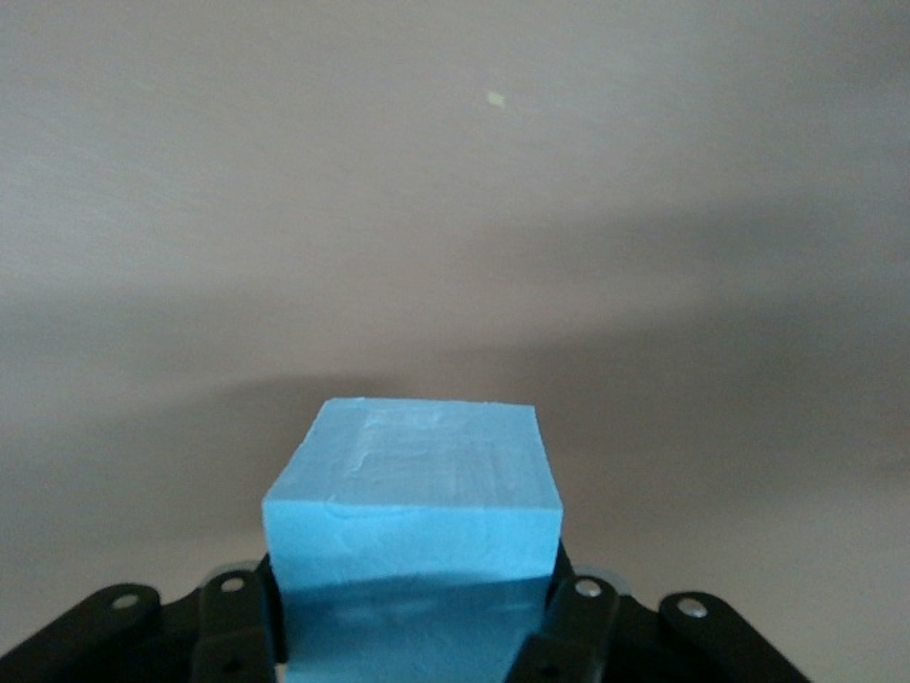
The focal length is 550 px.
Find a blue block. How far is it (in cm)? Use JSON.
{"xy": [413, 512], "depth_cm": 11.0}
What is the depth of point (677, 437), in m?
0.29
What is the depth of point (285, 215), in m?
0.24
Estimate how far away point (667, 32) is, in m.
0.25
